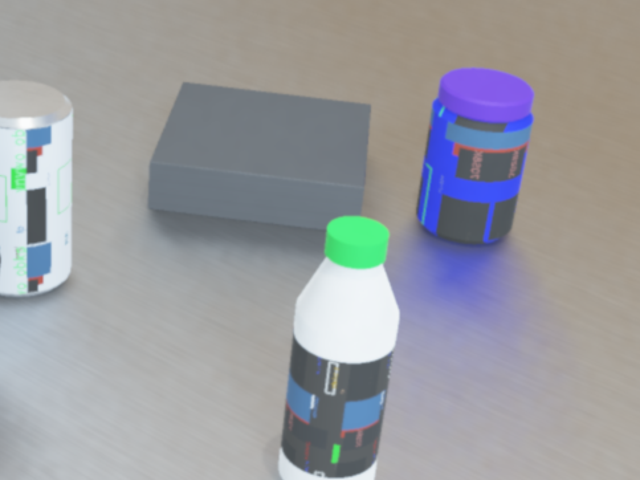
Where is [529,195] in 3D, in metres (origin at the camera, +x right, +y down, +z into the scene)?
(0.163, -0.035, 1.045)

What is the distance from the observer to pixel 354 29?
133.8cm

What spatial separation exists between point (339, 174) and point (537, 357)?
0.679 ft

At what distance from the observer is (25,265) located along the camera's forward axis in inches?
32.54

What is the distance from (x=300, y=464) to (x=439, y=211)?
0.311 m

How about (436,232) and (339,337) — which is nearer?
(339,337)

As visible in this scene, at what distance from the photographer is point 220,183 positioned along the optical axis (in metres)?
0.947

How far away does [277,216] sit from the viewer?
956 millimetres

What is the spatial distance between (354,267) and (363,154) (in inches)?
14.01

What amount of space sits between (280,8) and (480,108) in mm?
505

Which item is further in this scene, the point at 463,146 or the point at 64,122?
the point at 463,146

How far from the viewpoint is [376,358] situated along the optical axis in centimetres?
66.1

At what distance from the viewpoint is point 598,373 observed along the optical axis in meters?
0.832

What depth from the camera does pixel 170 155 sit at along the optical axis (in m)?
0.954

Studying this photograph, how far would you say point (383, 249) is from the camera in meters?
0.646

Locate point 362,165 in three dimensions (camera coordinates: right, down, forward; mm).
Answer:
(31, -54, 973)
